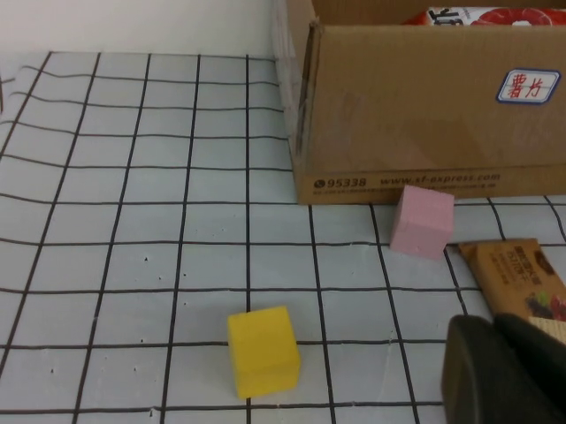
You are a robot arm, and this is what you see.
In this picture, how far from the camera is the brown bar @ <522, 278>?
Answer: It's roughly 14.6 inches from the lens.
From the camera, how far is the point at <259, 25>?
Answer: Roughly 22.4 inches.
Find the real distance, not the image one, between the brown bar @ <522, 278> and the point at <72, 272>.
Answer: Approximately 12.4 inches.
Work out how far the point at <49, 291> is from the camera's viewpoint.
Answer: Its depth is about 14.7 inches.
Which is nearer to us in this shot, the point at <79, 24> or the point at <28, 405>?
Answer: The point at <28, 405> is in front.
Which is nearer in depth, the point at <421, 20> or the point at <28, 364>?
Answer: The point at <28, 364> is the nearer one.
Looking at this photo, what's the depth of the point at <72, 272>?
Answer: Approximately 15.2 inches.
